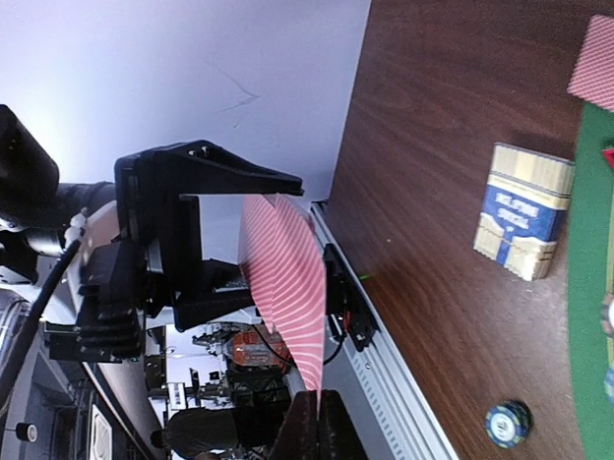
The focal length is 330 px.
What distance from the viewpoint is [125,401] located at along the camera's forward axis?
156.82 inches

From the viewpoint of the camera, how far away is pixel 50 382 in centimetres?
303.6

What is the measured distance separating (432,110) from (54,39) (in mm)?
564

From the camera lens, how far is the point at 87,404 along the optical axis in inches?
134.20

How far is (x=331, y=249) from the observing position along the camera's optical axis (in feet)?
1.92

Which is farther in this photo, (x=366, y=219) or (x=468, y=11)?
(x=366, y=219)

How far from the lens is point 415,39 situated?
33.5 centimetres

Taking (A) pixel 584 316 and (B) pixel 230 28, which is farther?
(B) pixel 230 28

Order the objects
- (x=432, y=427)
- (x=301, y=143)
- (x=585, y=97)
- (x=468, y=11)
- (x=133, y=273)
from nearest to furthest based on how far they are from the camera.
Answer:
(x=133, y=273) → (x=585, y=97) → (x=468, y=11) → (x=432, y=427) → (x=301, y=143)

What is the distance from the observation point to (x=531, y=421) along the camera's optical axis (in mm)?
200

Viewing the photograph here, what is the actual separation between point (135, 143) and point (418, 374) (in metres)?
0.56

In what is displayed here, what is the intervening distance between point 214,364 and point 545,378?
3812 millimetres

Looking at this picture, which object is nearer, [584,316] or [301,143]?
[584,316]

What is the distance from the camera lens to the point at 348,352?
531 mm

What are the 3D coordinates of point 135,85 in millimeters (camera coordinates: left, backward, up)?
(278, -456, 234)

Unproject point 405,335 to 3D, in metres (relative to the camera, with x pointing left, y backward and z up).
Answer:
(-0.121, -0.385, -0.130)

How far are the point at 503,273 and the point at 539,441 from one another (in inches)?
5.95

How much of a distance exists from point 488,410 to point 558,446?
0.272 ft

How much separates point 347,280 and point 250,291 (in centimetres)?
34.4

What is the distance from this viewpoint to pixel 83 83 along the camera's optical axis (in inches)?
16.69

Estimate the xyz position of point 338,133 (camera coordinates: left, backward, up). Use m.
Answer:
(-0.058, -0.593, 0.177)

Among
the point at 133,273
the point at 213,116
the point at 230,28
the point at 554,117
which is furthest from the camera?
the point at 213,116

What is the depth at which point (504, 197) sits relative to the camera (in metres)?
0.22
